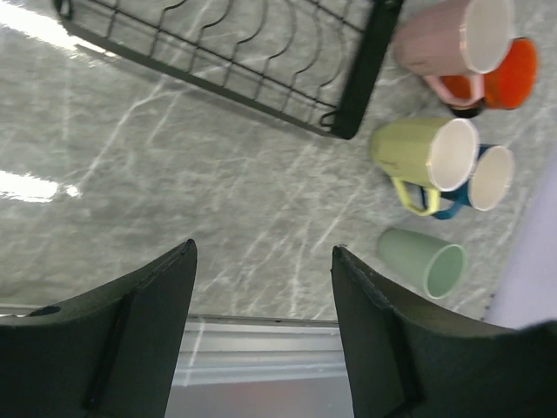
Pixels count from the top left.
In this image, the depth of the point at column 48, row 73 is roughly 0.290 metres.
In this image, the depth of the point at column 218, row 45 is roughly 0.344 metres.
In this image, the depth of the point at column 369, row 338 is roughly 0.091 metres.
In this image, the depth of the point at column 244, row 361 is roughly 0.469 metres.
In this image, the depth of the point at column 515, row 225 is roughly 0.697 metres.
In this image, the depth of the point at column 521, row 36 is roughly 0.548 metres.
